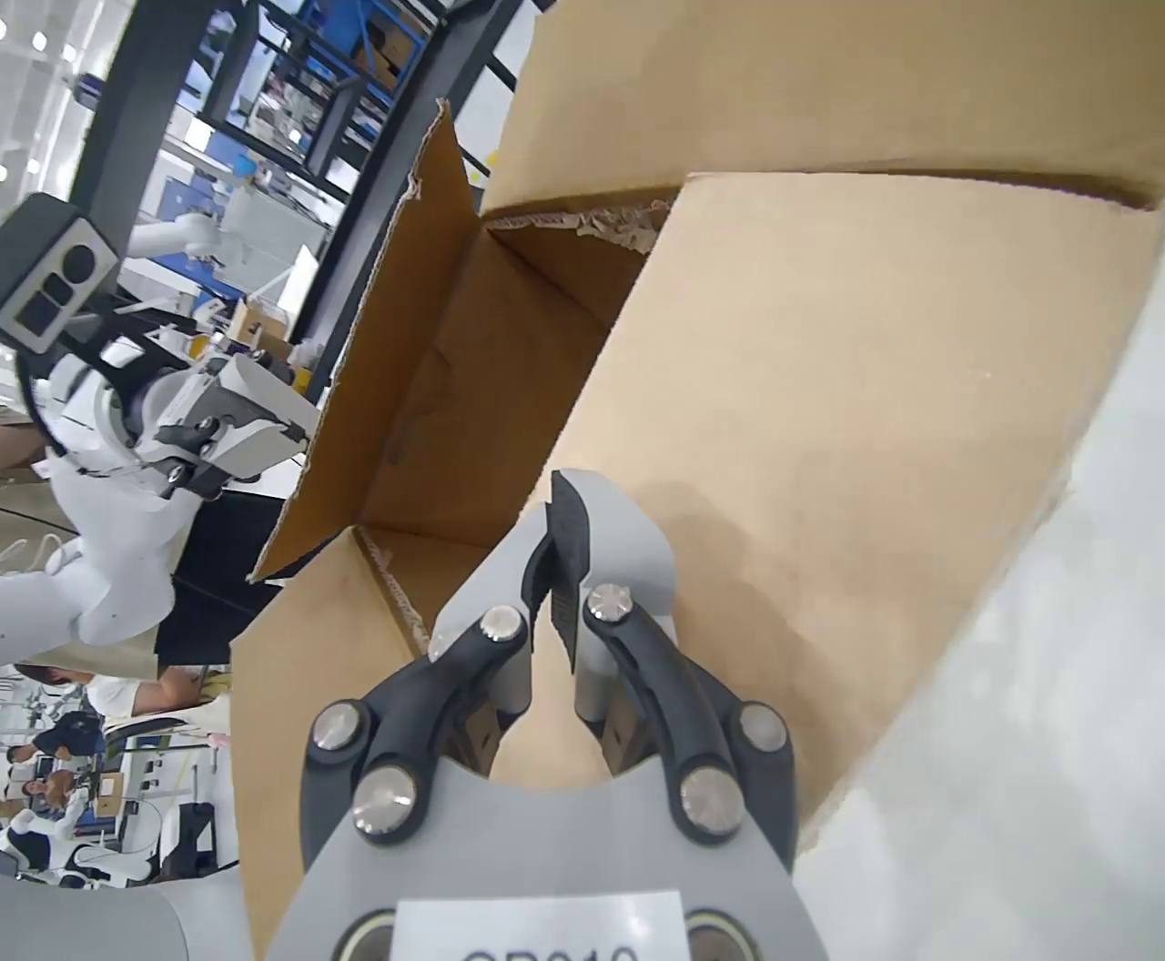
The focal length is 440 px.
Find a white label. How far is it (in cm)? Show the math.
Position in the image: (541, 925)
Opposite edges: (395, 925), (684, 925)
Size in the image = 684 - 395 = 289 px
Real size ~ 3.3 cm
Distance from the camera = focal length * real size / size in the image = 440 * 3.3 / 289 = 5.0 cm
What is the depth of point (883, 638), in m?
0.093
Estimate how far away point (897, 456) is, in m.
0.097
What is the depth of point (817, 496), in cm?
10.8
